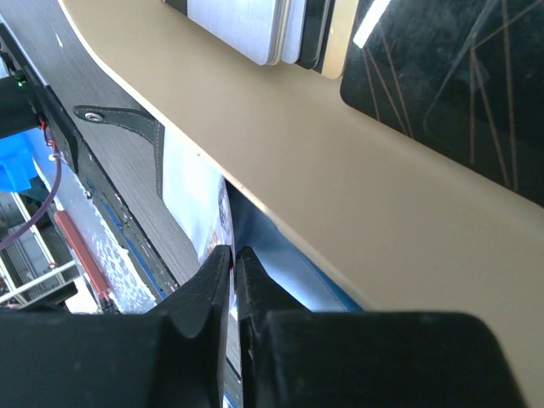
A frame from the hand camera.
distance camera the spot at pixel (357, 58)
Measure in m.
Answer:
It's 0.078 m away.
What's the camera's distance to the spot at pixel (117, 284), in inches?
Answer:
Roughly 24.2 in.
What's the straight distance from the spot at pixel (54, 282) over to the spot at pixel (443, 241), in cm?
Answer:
About 409.7 cm apart.
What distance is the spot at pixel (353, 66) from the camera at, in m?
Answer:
0.079 m from the camera.
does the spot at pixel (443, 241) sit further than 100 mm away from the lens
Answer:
No.
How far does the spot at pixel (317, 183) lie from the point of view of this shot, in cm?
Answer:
The spot at pixel (317, 183) sits about 7.1 cm away.
